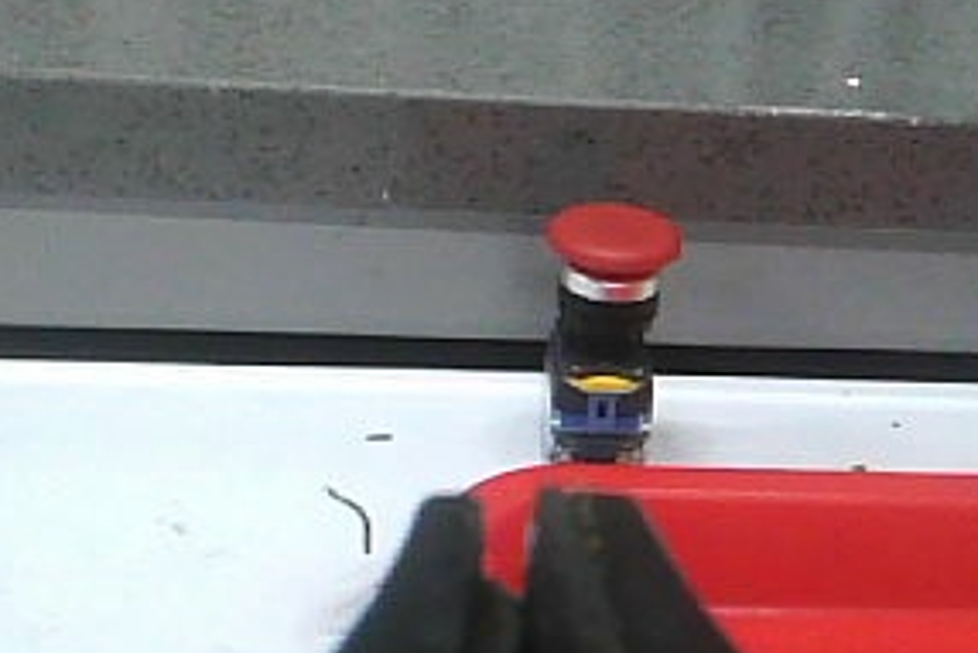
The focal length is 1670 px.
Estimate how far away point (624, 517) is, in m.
0.11
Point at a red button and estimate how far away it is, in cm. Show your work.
Position in the image: (613, 241)
Endpoints: (548, 241), (682, 241)
Span in pixels = 682 - 548 = 134 px
Real span ≈ 3.8 cm
Depth = focal length · real span / span in pixels = 1670 · 3.8 / 134 = 47.4 cm
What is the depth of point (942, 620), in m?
0.45
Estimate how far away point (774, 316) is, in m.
0.57
